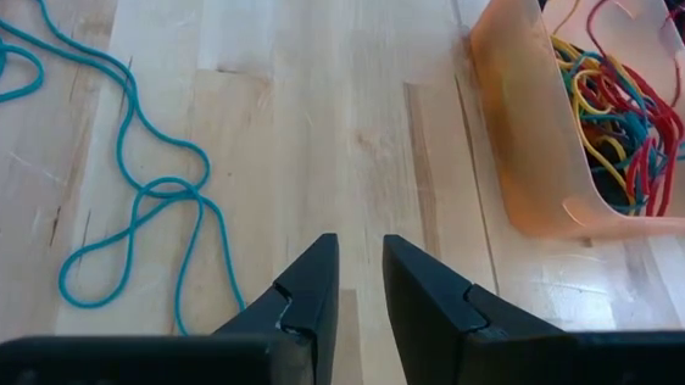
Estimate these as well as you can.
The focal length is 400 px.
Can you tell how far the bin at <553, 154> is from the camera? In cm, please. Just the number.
21.9
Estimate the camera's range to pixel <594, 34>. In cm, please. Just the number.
32.5
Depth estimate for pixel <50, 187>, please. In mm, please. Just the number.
175
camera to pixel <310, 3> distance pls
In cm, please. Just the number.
26.5
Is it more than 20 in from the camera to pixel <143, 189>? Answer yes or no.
no
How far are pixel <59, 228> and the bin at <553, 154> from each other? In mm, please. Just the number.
248
